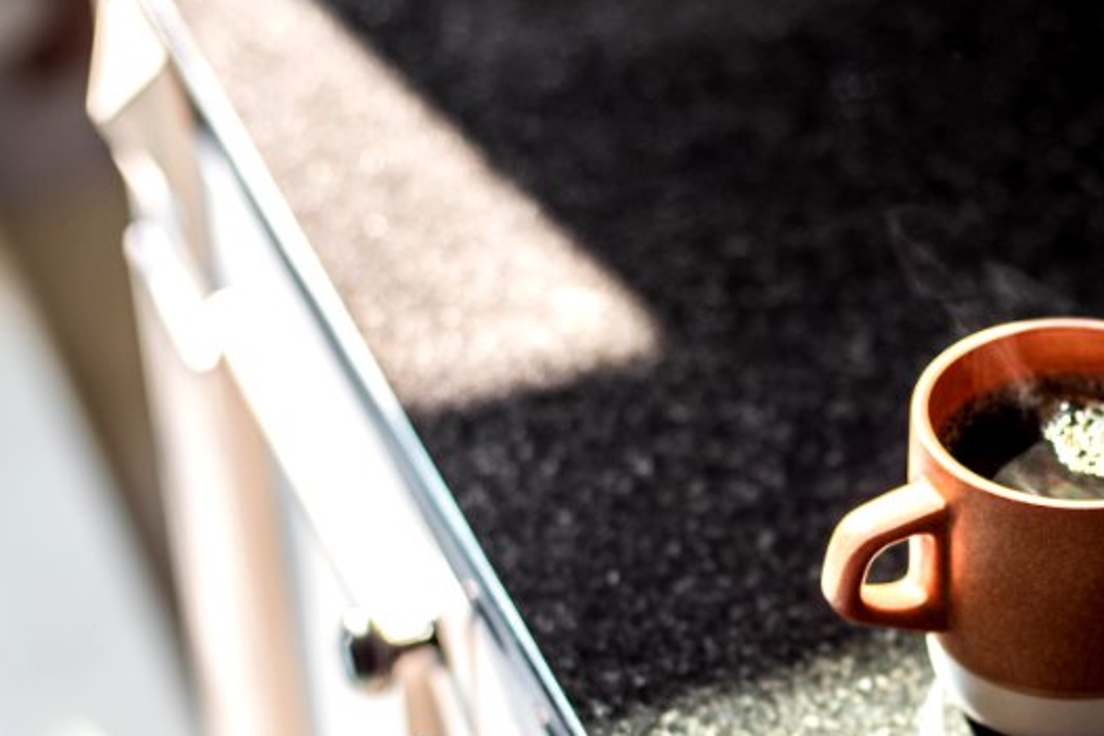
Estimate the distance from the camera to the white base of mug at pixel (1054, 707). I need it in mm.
888 mm
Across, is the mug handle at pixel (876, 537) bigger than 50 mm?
no
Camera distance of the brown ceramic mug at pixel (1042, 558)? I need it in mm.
856 mm
